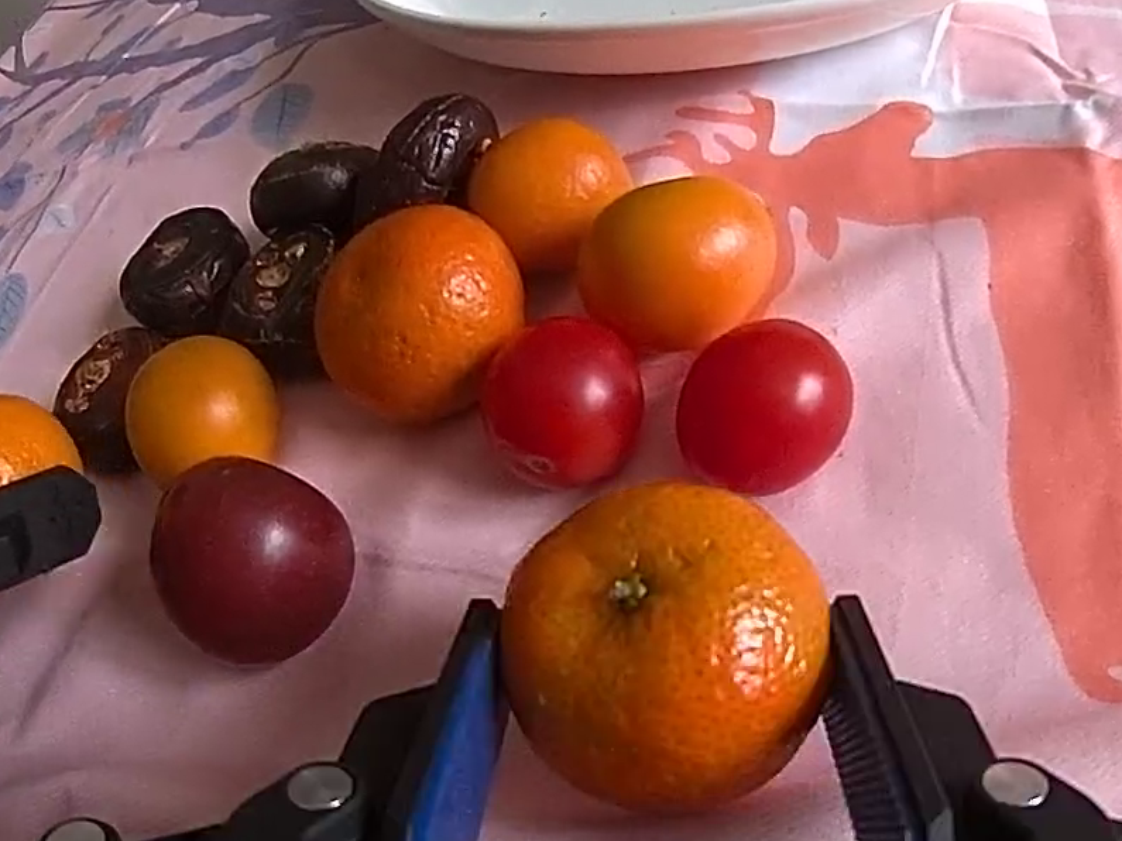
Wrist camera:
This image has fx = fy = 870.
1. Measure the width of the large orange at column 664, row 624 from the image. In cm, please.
about 4.1 cm
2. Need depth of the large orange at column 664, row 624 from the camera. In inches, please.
about 3.9 in
